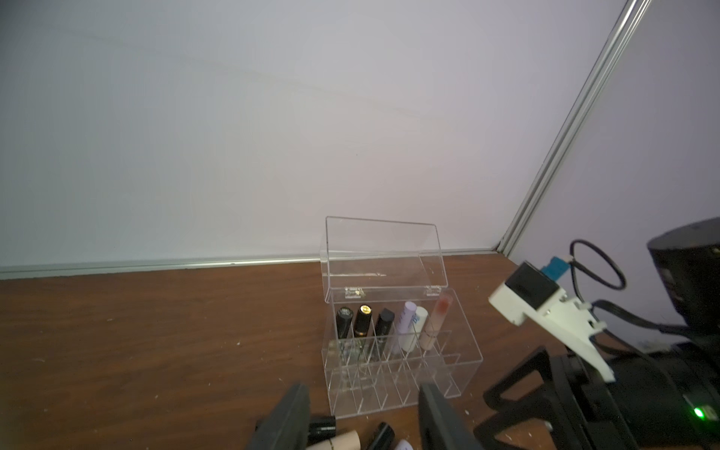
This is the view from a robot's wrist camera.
Input: How far back from the lens is pixel 310,232, in millimeters?
Output: 529 mm
Input: please estimate depth for pixel 646,146
(Unit: millimeters)
Output: 511 mm
Input: For this image, determine the depth of pixel 168,148. (Unit: millimeters)
Output: 374 mm
Input: Going by depth from the camera, is pixel 384,180 the nearer one relative to pixel 261,328? Answer yes or no.
Output: No
Input: If I drew a straight line from pixel 168,148 to pixel 326,367, how long would it be, in millimeters?
Output: 374 mm
Input: Please report the distance between the lens and pixel 326,367. (Unit: millimeters)
Output: 329 mm
Input: Find the distance between pixel 206,306 and the camera. (Unit: millimeters)
Output: 376 mm
Input: Pixel 646,146 to pixel 206,306, how far, in millimeters?
Output: 863 mm
